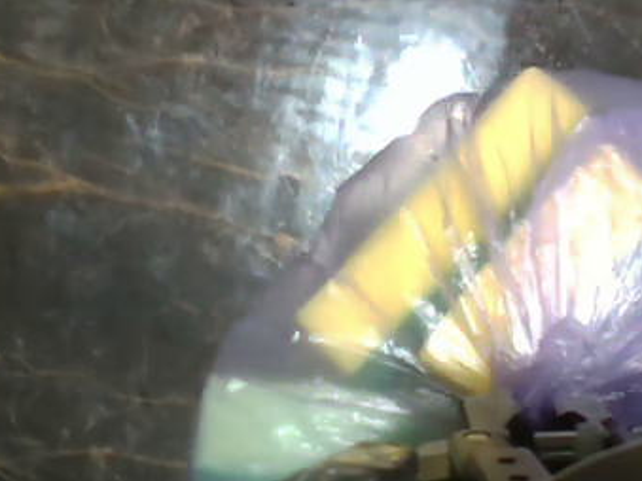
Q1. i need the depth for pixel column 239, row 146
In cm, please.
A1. 32.3cm

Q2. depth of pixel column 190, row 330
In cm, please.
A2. 32.5cm

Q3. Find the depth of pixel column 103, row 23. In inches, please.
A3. 12.9in

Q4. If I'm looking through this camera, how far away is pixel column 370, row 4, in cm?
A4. 31.7cm

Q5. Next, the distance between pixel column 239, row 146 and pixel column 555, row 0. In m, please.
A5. 0.129m

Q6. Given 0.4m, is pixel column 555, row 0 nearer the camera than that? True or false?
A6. True

